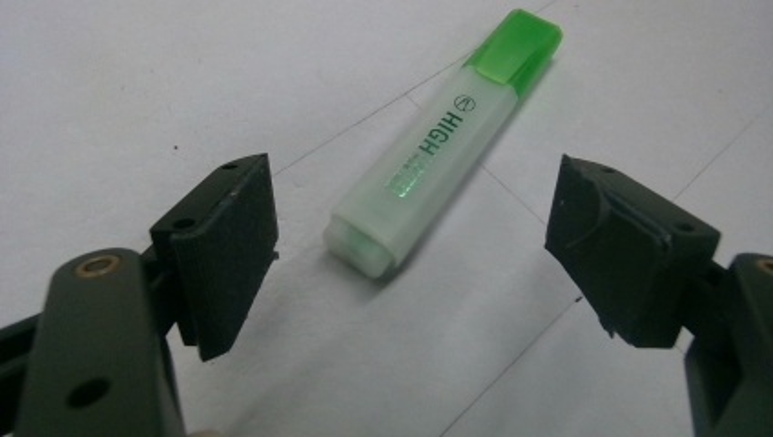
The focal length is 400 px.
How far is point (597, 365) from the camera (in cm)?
11.0
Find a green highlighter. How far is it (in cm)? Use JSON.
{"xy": [443, 139], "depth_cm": 12.4}
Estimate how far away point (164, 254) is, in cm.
7.2
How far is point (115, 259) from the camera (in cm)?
7.1
